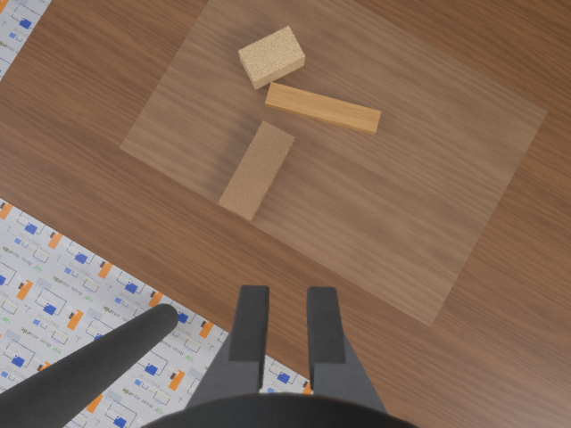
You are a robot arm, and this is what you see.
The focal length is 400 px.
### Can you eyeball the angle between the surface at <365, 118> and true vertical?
90 degrees.

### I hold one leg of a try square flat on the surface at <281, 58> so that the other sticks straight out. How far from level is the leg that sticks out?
90 degrees.

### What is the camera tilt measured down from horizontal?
87 degrees.

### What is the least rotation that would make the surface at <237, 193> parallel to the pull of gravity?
90 degrees.

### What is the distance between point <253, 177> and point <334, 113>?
11.3 centimeters.

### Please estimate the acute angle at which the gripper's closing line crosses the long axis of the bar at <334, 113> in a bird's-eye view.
14 degrees.

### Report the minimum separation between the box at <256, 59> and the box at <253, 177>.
4.0 centimeters.

